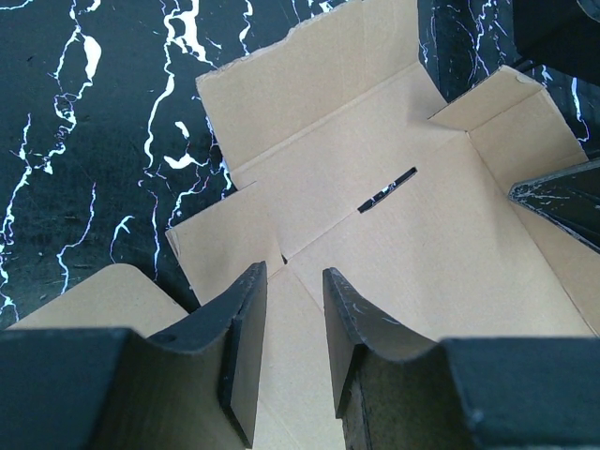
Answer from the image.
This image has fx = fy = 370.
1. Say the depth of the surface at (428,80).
Its depth is about 288 millimetres.
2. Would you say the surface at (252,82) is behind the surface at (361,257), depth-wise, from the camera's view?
no
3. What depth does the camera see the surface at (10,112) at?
189 millimetres.
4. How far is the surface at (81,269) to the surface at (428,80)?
They're about 275 millimetres apart.
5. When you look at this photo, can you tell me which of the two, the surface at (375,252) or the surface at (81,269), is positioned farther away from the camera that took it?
The surface at (375,252) is deeper.
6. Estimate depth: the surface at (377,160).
About 258 millimetres.
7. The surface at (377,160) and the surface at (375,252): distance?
Close to 66 millimetres.
